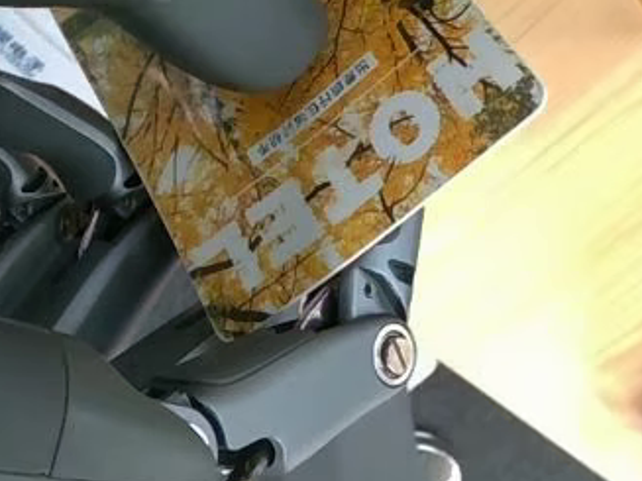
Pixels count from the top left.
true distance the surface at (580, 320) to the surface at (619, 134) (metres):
0.10
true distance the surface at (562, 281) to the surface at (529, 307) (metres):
0.02
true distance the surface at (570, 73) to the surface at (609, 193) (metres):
0.06
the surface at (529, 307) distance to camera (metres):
0.38
